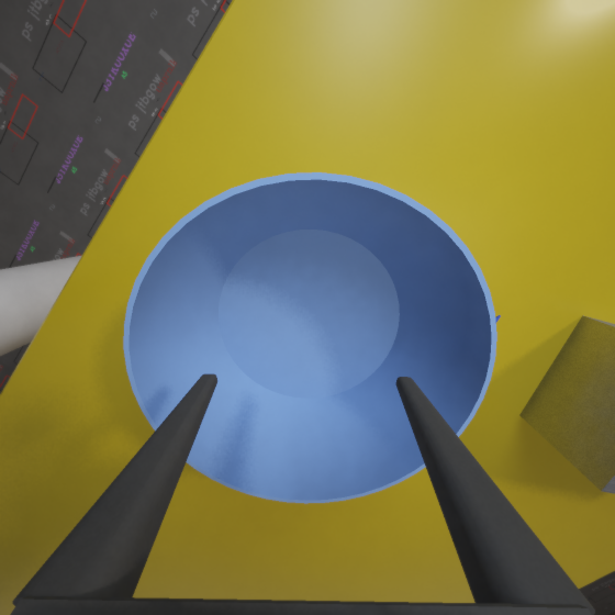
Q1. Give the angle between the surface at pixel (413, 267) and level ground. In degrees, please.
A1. 68 degrees

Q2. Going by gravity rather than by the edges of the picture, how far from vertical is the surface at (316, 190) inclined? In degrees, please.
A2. 12 degrees

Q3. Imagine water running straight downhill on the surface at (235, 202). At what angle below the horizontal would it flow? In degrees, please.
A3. 82 degrees

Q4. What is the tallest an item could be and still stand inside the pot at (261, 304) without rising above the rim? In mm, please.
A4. 65 mm

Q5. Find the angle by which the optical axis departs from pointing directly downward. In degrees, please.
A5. 19 degrees

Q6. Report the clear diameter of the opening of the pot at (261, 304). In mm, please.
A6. 169 mm

